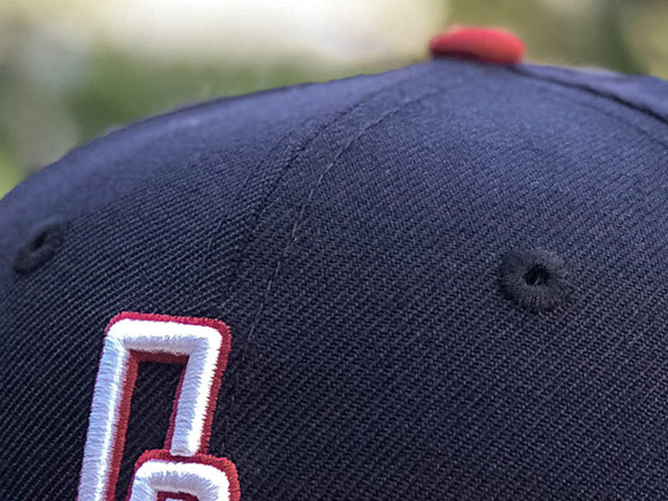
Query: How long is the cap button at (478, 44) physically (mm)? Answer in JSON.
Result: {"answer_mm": 14}
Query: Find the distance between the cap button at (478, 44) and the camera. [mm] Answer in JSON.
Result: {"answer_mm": 396}
